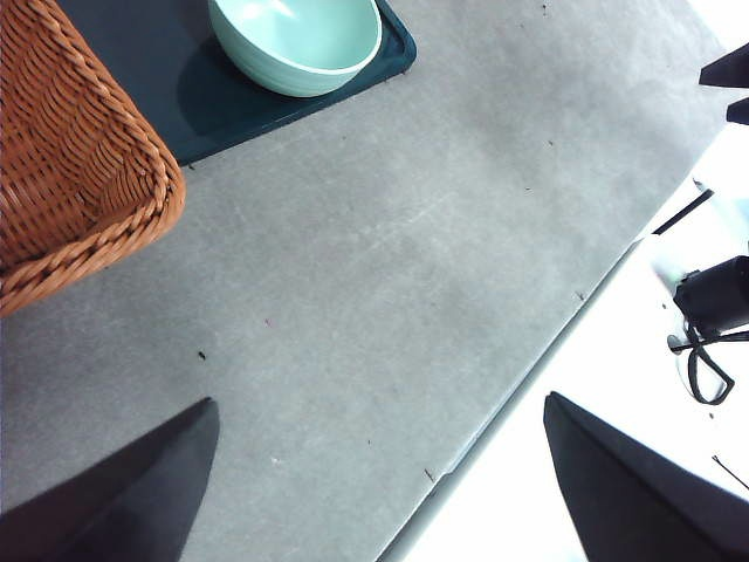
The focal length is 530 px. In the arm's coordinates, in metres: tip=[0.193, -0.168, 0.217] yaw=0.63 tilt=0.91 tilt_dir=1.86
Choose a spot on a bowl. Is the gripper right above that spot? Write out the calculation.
Bowl: pixel (300, 47)
Going straight down, the gripper lands at: (239, 496)
Error right in the picture ≈ 0.003 m
Error up in the picture ≈ 0.317 m
Picture right, in the arm's axes = (cos(yaw), sin(yaw)) = (cos(0.63), sin(0.63)) = (0.808, 0.589)
Picture up, in the arm's axes = (-sin(yaw), cos(yaw)) = (-0.589, 0.808)
Move = error right * picture right + error up * picture up = 0.003 * (0.808, 0.589) + 0.317 * (-0.589, 0.808) = (-0.184, 0.258) m
New position = tip + move = (0.193, -0.168) + (-0.184, 0.258) = (0.009, 0.090) m
Length of the move = sqrt((-0.184)^2 + 0.258^2) = 0.317 m
Lined up (within 0.02 m)? 0.317 >= 0.02, so no
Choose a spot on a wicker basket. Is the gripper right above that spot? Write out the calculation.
Wicker basket: pixel (91, 186)
Going straight down, the gripper lands at: (239, 496)
Error right in the picture ≈ -0.102 m
Error up in the picture ≈ 0.149 m
Picture right, in the arm's axes = (cos(yaw), sin(yaw)) = (cos(0.63), sin(0.63)) = (0.808, 0.589)
Picture up, in the arm's axes = (-sin(yaw), cos(yaw)) = (-0.589, 0.808)
Move = error right * picture right + error up * picture up = -0.102 * (0.808, 0.589) + 0.149 * (-0.589, 0.808) = (-0.170, 0.060) m
New position = tip + move = (0.193, -0.168) + (-0.170, 0.060) = (0.023, -0.108) m
Length of the move = sqrt((-0.170)^2 + 0.060^2) = 0.180 m
Lined up (within 0.02 m)? 0.180 >= 0.02, so no
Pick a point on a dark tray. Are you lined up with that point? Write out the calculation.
Dark tray: pixel (157, 46)
Going straight down, the gripper lands at: (239, 496)
Error right in the picture ≈ -0.092 m
Error up in the picture ≈ 0.275 m
Picture right, in the arm's axes = (cos(yaw), sin(yaw)) = (cos(0.63), sin(0.63)) = (0.808, 0.589)
Picture up, in the arm's axes = (-sin(yaw), cos(yaw)) = (-0.589, 0.808)
Move = error right * picture right + error up * picture up = -0.092 * (0.808, 0.589) + 0.275 * (-0.589, 0.808) = (-0.236, 0.168) m
New position = tip + move = (0.193, -0.168) + (-0.236, 0.168) = (-0.043, 0.000) m
Length of the move = sqrt((-0.236)^2 + 0.168^2) = 0.290 m
Lined up (within 0.02 m)? 0.290 >= 0.02, so no
